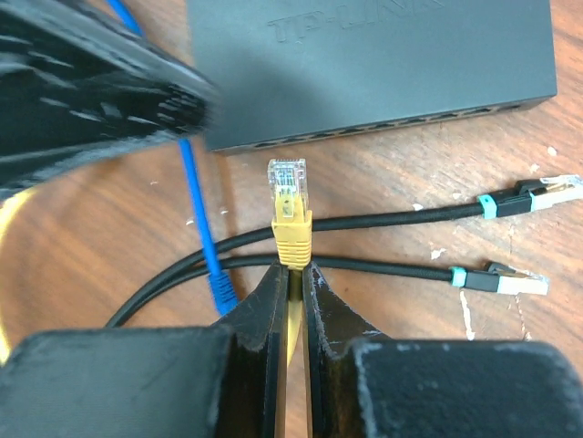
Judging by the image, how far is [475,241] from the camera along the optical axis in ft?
0.591

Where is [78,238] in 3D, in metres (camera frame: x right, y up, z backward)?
(-0.139, -0.009, -0.224)

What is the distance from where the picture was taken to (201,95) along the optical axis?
0.258ft

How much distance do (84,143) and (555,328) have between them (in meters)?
0.212

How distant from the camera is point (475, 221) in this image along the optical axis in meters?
0.180

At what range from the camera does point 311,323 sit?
8.5 cm

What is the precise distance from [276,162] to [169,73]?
0.045m

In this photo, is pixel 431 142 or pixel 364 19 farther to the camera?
pixel 431 142

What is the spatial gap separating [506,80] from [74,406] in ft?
0.585

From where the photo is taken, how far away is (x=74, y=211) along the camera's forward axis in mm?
223

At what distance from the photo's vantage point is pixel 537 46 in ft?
0.483

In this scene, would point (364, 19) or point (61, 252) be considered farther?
point (61, 252)

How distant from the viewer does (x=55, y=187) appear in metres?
0.224

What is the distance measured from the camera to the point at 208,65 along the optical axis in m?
0.174

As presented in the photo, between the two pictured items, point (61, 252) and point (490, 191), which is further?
point (61, 252)

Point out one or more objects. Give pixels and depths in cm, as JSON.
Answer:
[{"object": "black switch box", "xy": [364, 55], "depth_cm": 16.0}]

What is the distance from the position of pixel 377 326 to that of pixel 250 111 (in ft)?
0.422

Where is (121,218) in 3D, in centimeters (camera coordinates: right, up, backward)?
(-10.8, 0.4, -21.7)
